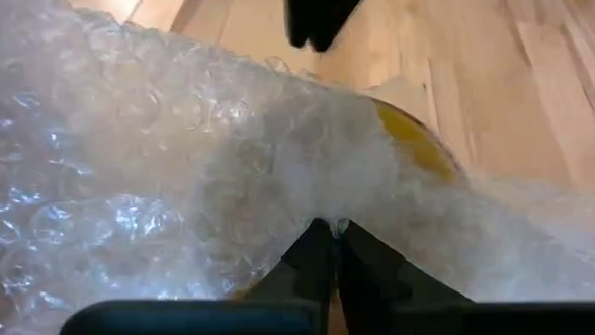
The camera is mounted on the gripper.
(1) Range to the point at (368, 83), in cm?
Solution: Roughly 27.3 cm.
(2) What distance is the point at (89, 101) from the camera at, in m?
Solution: The camera is 0.157 m from the point at (89, 101).
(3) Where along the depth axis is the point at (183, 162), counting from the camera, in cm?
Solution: I'd say 14.9 cm.
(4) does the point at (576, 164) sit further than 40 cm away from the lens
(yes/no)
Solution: no
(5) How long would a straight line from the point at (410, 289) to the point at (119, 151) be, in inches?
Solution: My estimate is 5.6 in.
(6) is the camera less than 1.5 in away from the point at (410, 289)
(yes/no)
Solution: no
